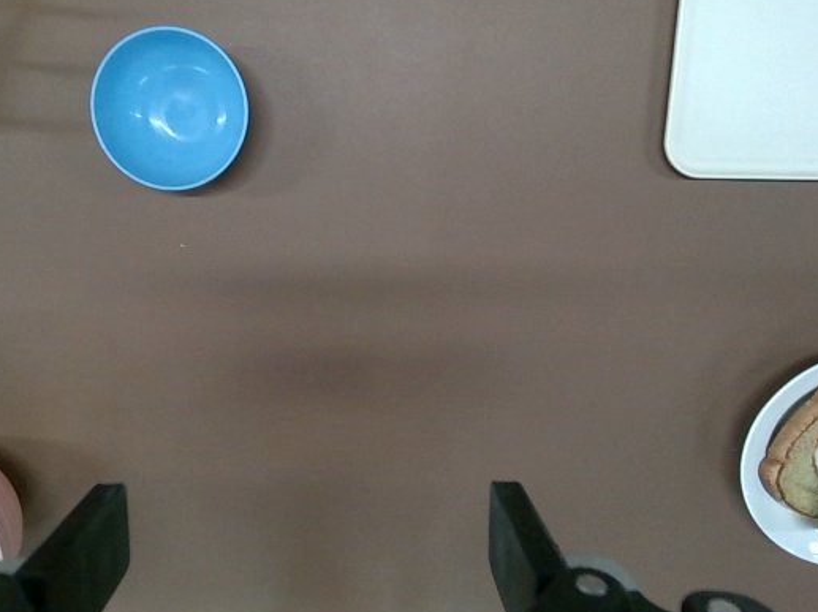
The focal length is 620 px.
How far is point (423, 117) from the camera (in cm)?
55.6
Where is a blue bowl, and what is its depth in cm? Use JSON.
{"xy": [171, 109], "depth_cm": 55.2}
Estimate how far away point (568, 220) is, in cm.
56.7
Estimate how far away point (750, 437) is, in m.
0.570
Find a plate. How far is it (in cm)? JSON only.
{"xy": [793, 532], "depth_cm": 59.3}
